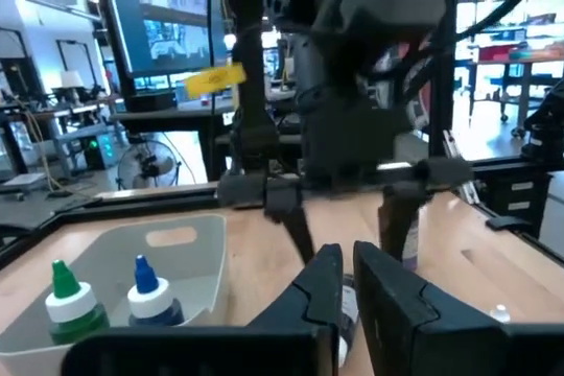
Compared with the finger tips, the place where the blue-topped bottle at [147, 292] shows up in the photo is lower.
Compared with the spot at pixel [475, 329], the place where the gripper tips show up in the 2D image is higher.
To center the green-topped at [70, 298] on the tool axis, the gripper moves 17.5cm left and 9.1cm down.
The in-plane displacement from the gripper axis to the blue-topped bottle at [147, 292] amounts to 12.2cm left and 8.7cm down.
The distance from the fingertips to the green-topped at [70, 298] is 21.8cm.
